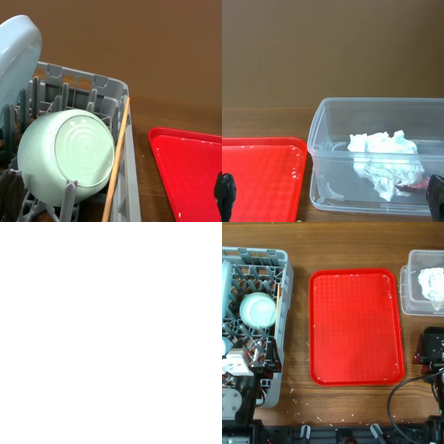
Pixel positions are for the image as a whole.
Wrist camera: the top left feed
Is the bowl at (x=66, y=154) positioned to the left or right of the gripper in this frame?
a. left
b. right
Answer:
a.
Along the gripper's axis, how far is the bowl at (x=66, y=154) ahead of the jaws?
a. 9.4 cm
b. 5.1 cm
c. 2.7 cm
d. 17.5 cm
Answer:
a.
